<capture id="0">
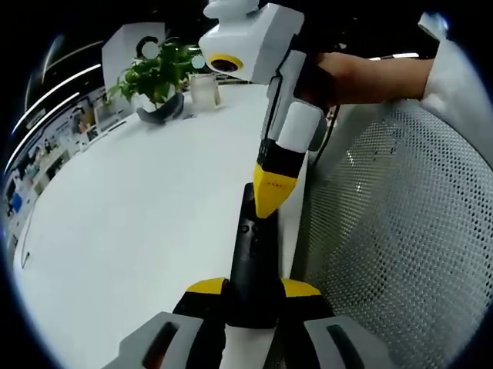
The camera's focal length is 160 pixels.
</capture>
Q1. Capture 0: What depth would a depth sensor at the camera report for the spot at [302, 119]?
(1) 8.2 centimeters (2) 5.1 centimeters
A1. (1) 8.2 centimeters

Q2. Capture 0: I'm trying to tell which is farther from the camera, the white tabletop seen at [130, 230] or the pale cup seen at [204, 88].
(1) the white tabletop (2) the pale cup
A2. (2) the pale cup

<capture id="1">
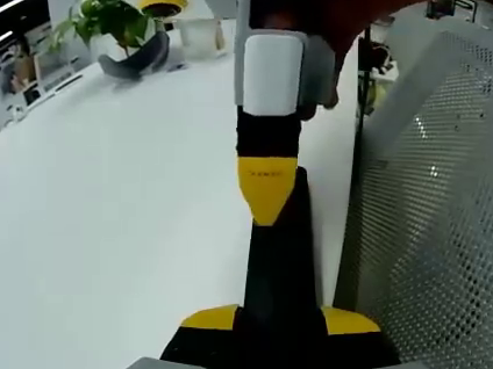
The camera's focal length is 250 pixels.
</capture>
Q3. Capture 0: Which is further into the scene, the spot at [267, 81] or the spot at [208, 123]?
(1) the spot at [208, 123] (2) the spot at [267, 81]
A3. (1) the spot at [208, 123]

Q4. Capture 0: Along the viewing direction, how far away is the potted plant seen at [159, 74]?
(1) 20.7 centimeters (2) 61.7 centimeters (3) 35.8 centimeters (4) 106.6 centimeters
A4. (3) 35.8 centimeters

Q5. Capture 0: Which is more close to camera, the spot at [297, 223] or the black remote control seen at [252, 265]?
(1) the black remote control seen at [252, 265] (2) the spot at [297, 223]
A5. (1) the black remote control seen at [252, 265]

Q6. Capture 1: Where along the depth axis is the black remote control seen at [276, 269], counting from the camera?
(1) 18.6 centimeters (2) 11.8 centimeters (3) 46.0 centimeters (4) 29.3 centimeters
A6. (2) 11.8 centimeters

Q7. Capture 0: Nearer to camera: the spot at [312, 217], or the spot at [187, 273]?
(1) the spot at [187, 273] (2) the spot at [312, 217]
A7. (1) the spot at [187, 273]

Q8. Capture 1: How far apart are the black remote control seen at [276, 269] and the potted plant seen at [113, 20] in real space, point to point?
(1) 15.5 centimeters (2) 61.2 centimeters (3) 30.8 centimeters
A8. (2) 61.2 centimeters

